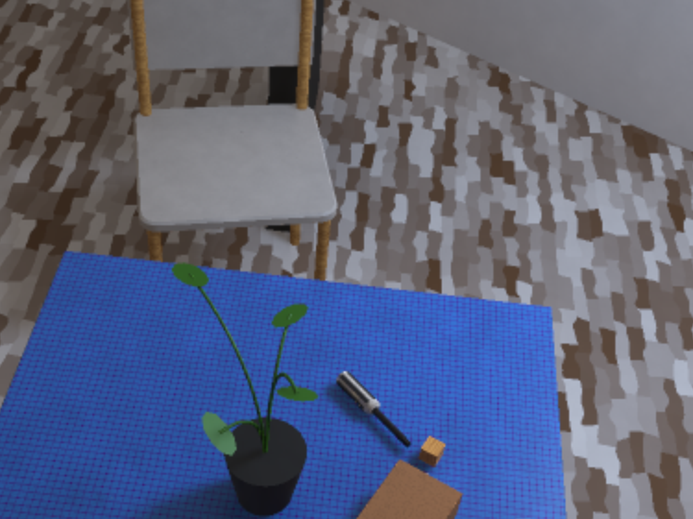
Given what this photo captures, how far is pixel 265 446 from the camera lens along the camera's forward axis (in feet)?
3.718

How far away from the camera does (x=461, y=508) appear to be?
1.209 metres

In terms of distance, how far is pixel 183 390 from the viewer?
1307 millimetres

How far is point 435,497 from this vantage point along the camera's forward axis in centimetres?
116.2

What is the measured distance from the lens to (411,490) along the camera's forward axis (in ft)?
3.827

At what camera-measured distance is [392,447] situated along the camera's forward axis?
4.154 feet

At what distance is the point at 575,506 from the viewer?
228.9 cm

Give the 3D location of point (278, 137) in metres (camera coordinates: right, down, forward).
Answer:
(-0.163, -0.290, 2.437)

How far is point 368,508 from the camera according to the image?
1144 mm

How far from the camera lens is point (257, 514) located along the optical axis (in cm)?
117.8
